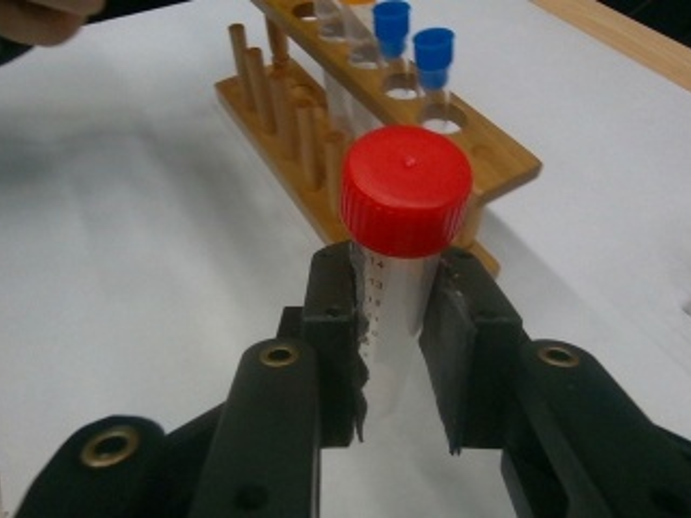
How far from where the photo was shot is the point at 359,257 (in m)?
0.07

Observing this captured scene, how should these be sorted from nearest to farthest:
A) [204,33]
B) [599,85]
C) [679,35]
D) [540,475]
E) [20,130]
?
[540,475], [20,130], [599,85], [204,33], [679,35]

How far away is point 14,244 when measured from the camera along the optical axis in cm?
28.0

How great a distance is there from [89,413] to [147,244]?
0.331 feet

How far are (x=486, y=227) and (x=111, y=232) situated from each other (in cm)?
22.8

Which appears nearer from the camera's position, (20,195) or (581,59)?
(20,195)

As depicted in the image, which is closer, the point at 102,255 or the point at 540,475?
the point at 540,475

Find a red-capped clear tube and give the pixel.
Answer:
(404, 232)

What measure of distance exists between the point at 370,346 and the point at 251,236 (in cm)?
20.1

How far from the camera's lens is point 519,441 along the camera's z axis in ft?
0.24

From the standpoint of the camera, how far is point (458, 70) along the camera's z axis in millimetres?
385

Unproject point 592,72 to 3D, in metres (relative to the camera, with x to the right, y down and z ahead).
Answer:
(0.202, -0.153, 0.382)

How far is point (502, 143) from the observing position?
0.20 m

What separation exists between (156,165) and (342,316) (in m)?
0.29

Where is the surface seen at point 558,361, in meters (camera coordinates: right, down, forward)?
(0.031, 0.015, 0.069)

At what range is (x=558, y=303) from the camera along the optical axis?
9.85 inches

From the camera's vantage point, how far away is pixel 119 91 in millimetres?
374

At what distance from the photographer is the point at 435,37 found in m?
0.18
